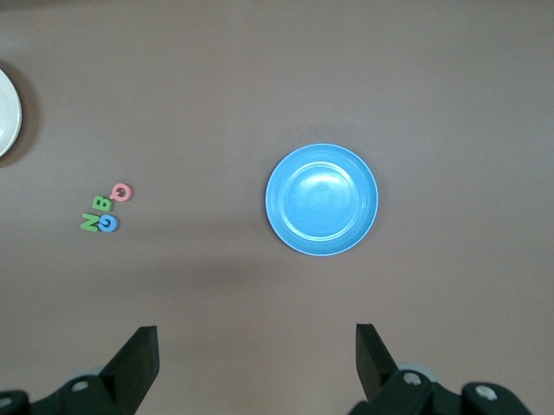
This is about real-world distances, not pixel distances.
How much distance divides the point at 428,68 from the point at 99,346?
804mm

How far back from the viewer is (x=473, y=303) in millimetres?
628

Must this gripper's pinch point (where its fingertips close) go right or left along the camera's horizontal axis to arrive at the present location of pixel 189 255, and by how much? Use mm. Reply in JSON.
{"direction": "left", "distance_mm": 157}

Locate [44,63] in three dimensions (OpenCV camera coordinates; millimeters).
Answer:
(-425, -264, 601)

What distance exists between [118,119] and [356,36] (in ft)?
1.491

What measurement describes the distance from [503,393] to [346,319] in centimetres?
56.6

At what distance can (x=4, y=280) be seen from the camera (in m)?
0.632

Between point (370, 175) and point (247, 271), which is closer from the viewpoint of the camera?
point (370, 175)

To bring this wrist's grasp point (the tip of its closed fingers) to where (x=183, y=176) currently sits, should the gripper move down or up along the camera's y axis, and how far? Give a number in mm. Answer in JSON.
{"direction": "up", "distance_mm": 119}

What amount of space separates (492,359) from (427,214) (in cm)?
31.0

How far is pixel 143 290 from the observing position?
0.631 metres

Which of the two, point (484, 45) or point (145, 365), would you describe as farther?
point (484, 45)

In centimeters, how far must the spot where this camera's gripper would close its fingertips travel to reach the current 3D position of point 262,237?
45.8

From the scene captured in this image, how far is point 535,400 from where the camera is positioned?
25.28 inches

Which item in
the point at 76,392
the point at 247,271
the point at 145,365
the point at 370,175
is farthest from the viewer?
the point at 247,271

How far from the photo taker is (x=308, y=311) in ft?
2.074

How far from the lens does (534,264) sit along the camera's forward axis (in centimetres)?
62.1

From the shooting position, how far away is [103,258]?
0.627 meters

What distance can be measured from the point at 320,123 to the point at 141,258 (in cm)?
41.7

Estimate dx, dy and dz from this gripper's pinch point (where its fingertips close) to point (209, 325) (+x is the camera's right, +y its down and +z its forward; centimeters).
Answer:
(-12.1, 16.3, 47.2)

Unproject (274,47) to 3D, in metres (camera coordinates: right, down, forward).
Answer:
(-0.008, -0.289, 0.595)

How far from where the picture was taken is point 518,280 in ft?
2.047

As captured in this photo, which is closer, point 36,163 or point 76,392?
point 76,392

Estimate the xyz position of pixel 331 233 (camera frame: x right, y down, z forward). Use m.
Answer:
(0.096, 0.046, 0.612)

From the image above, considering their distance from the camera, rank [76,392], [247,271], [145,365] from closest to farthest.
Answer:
1. [76,392]
2. [145,365]
3. [247,271]

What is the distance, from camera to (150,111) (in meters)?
0.605

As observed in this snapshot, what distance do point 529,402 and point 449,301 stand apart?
256 mm
